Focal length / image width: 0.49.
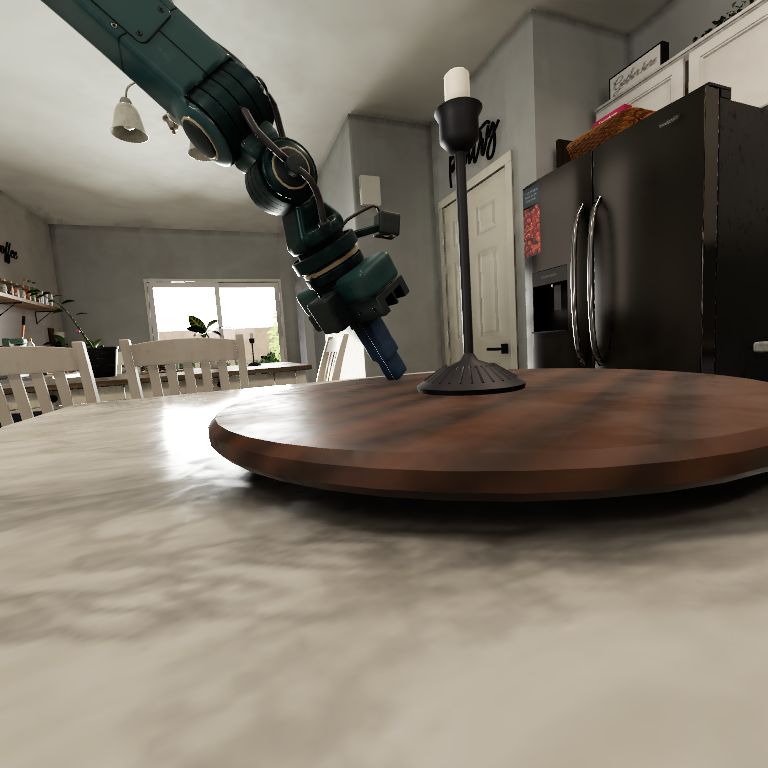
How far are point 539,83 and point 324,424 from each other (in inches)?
107.72

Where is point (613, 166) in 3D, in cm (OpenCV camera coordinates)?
(94.6, -89.7, 162.6)

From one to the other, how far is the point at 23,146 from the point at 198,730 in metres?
4.62

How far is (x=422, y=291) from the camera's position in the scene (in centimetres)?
329.5

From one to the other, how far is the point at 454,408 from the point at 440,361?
10.494 feet

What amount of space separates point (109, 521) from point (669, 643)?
21.4cm

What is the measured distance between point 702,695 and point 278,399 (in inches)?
12.26

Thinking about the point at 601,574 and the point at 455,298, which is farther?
the point at 455,298

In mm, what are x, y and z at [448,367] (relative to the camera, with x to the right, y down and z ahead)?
(53, -14, 323)

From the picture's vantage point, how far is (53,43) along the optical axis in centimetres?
216.1

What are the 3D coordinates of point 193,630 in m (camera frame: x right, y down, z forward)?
(-0.051, 0.066, 0.106)

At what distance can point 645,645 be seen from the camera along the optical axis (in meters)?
0.09

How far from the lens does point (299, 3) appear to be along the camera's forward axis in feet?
6.59

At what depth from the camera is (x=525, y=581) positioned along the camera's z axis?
0.387ft

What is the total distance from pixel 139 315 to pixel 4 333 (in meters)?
1.68

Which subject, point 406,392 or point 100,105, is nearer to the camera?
point 406,392

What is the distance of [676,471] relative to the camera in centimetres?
13.6

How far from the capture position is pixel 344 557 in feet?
0.45

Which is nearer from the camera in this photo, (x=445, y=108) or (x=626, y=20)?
(x=445, y=108)

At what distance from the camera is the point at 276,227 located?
5590 millimetres

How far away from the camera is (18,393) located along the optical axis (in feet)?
4.52

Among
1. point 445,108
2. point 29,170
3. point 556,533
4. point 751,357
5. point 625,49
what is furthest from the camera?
point 29,170

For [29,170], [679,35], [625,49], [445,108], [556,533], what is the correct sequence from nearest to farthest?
1. [556,533]
2. [445,108]
3. [679,35]
4. [625,49]
5. [29,170]
